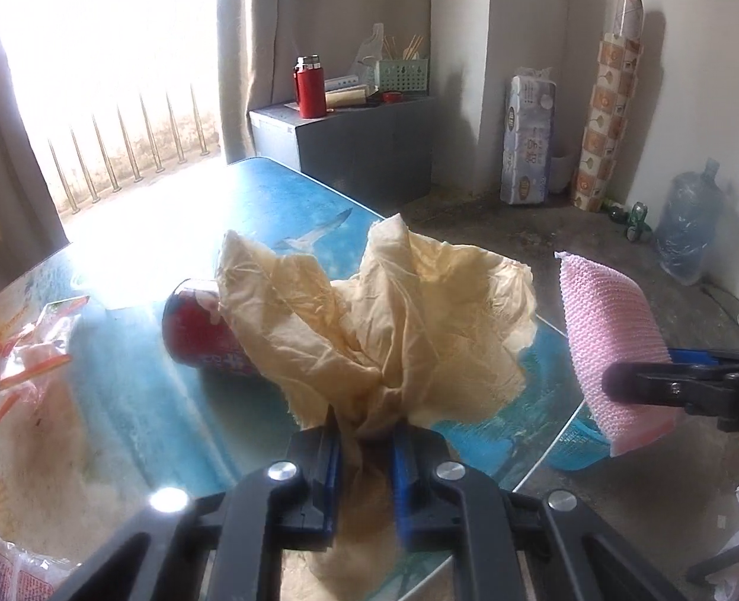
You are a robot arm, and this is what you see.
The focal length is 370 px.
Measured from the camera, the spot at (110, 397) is 23.7 cm away.
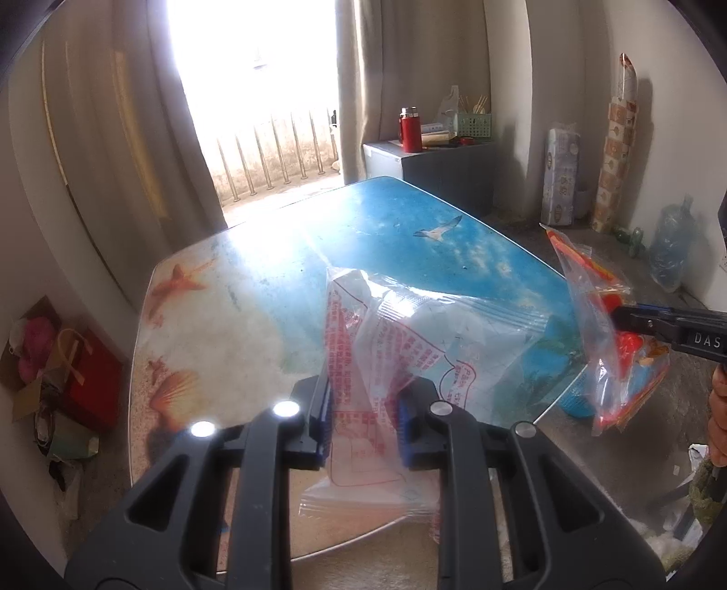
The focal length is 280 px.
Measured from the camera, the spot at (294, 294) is 35.5 cm away.
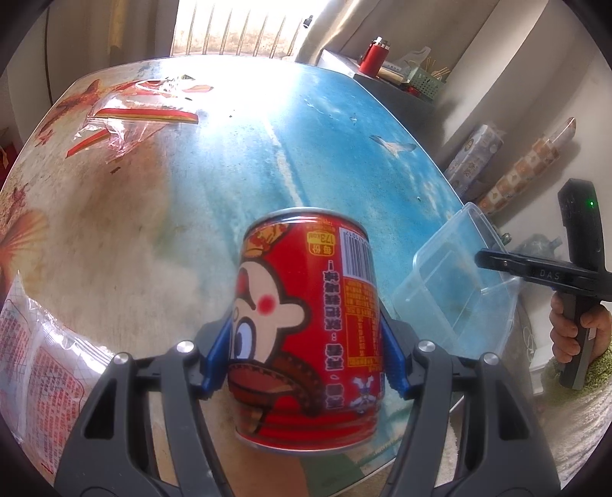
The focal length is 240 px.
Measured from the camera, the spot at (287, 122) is 23.4 cm away.
